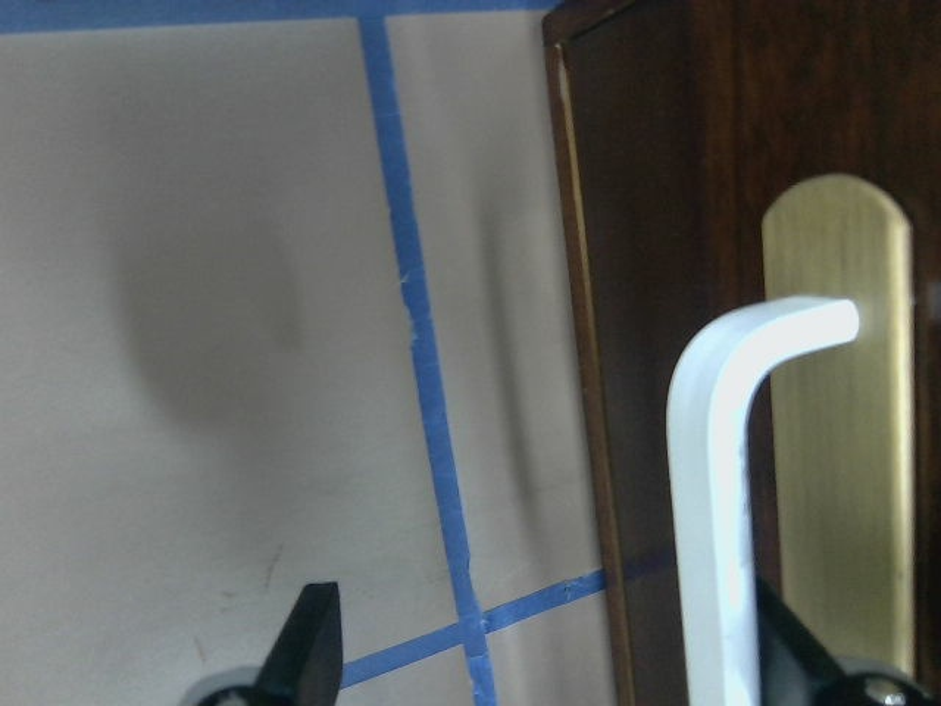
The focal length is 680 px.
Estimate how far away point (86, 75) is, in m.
0.207
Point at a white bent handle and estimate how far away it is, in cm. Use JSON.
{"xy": [712, 500], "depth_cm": 13.5}
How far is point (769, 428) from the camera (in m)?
0.160
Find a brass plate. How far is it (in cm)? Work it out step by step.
Location: (840, 440)
Edge pixels: (835, 175), (845, 654)
Apparent size = √((845 − 835)² + (654 − 175)²) = 479 px
Actual size ≈ 10.4 cm
Depth = focal length × actual size / apparent size = 680 × 10.4 / 479 = 14.8 cm
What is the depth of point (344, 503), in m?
0.255
